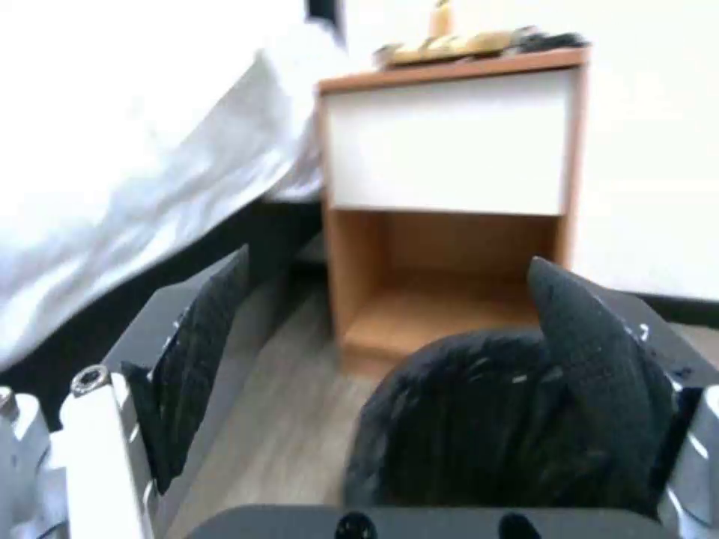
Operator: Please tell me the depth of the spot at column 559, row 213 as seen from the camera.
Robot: Maybe 0.51 m.
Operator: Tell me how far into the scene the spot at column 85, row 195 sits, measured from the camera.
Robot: The camera is 0.31 m from the spot at column 85, row 195.
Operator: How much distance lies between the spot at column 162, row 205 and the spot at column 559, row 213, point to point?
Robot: roughly 0.50 m
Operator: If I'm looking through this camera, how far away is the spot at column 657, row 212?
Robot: Its depth is about 0.74 m.
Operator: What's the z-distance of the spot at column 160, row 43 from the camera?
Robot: It's about 0.30 m away.
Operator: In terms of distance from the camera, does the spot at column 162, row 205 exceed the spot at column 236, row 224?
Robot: No
